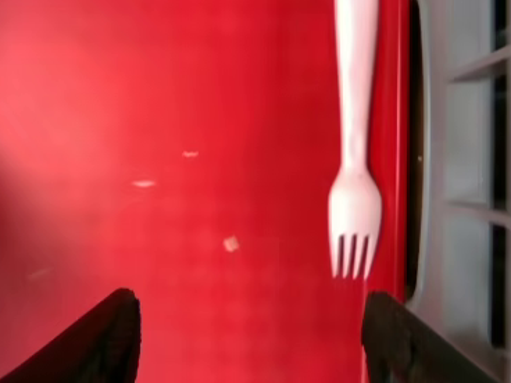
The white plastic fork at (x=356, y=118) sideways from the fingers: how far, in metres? Best guess: 0.053 metres right.
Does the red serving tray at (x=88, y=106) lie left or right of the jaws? From what I can see, left.
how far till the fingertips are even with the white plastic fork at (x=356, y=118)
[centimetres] 14.2 centimetres along the approach axis.
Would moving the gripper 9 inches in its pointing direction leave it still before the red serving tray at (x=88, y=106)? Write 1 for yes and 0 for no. 0
